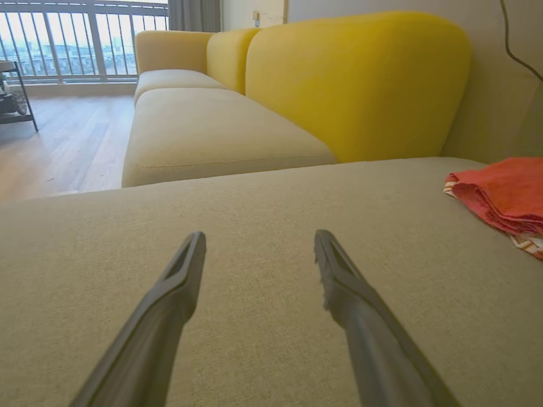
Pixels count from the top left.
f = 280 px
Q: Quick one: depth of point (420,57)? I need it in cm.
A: 68.0 centimetres
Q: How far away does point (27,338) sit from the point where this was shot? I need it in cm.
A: 19.1 centimetres
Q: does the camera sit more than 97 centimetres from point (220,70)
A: Yes
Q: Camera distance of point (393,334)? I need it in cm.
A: 6.3 centimetres
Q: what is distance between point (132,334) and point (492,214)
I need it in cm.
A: 45.8 centimetres
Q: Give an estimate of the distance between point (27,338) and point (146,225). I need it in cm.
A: 15.8 centimetres
